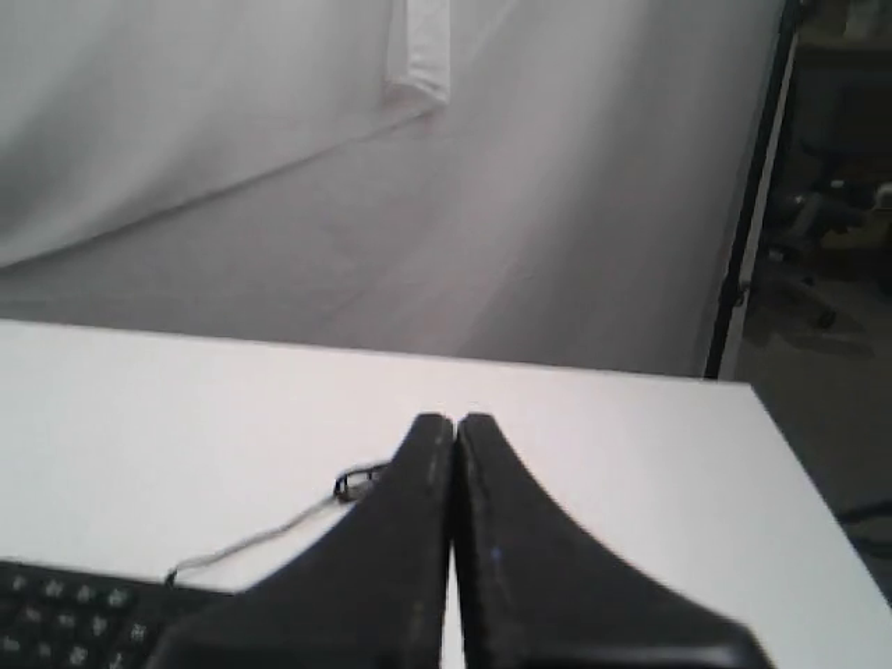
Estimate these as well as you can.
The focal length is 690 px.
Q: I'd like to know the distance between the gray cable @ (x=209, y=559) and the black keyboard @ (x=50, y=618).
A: 0.099 m
